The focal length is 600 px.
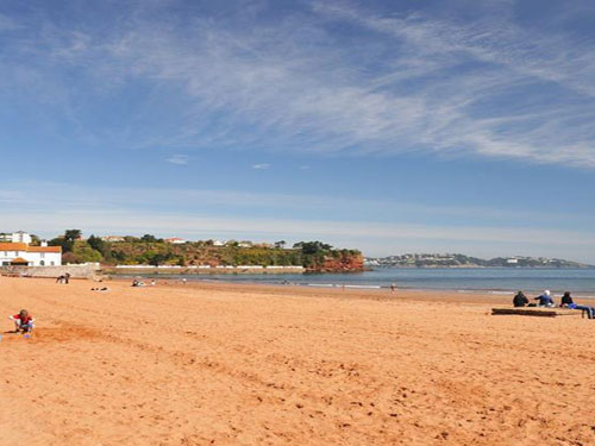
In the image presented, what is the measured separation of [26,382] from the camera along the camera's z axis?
29.7 feet

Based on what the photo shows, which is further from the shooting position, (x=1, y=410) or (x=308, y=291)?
(x=308, y=291)

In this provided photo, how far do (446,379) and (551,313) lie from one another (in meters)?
13.1

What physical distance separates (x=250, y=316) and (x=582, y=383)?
13.2m

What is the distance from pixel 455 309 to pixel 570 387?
56.9ft

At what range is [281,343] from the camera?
45.3 ft

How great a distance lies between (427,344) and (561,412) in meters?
6.11

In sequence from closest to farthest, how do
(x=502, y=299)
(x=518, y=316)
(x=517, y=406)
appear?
(x=517, y=406)
(x=518, y=316)
(x=502, y=299)

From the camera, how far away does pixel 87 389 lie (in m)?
8.69

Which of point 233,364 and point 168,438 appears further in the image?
point 233,364

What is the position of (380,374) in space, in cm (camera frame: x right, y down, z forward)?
(138, 253, 1010)

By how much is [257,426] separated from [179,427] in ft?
2.90

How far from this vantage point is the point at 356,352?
1240 cm

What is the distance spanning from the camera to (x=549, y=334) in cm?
1549

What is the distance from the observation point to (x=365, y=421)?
23.6 ft

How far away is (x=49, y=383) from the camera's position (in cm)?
904

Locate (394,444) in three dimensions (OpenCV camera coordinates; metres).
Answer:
(1.01, 2.30, 6.28)

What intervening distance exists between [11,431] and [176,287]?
48799 mm

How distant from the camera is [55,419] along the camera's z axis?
6966 mm

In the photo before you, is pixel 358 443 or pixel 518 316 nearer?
pixel 358 443

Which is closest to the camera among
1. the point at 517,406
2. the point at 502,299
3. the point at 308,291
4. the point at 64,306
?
the point at 517,406

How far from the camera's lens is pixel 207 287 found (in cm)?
5543

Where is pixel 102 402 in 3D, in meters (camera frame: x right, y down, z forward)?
(-2.55, 2.36, 7.89)
